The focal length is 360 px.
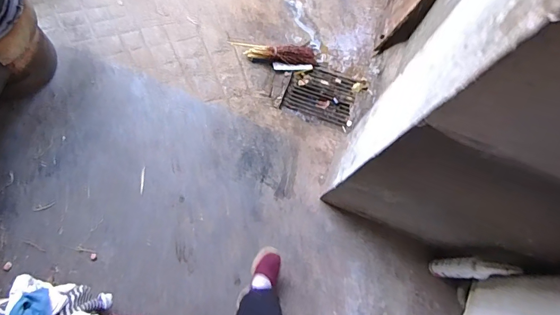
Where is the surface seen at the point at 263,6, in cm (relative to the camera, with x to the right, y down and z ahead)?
(-9.2, -79.8, 187.8)

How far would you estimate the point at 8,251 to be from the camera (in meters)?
1.271

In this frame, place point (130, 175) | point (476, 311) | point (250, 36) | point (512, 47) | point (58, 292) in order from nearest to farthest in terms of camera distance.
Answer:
point (512, 47) → point (58, 292) → point (476, 311) → point (130, 175) → point (250, 36)

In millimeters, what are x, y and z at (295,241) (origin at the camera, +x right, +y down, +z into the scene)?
(49, 304, 1388)

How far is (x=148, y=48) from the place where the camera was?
5.271 feet

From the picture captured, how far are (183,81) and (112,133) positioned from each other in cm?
37.9

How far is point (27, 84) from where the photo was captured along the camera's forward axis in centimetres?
136.7

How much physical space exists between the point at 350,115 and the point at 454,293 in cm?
80.0

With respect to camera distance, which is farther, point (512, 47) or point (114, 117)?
point (114, 117)

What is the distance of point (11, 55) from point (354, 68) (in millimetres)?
1482

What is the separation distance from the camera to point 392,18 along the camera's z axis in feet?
5.540

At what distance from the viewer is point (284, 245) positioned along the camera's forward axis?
138.0cm

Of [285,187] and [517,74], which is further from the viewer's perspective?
[285,187]

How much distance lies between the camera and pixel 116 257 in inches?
51.14

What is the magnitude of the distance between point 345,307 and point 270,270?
296mm

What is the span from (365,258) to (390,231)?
0.131 meters

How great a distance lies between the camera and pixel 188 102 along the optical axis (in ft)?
4.893

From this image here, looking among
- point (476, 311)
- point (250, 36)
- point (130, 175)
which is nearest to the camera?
point (476, 311)

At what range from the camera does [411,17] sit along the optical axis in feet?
5.125

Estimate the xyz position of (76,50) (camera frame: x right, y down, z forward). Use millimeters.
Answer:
(-936, -491, 1524)

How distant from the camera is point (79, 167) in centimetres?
136.4

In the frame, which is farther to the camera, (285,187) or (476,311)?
(285,187)

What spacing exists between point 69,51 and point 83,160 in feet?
1.793
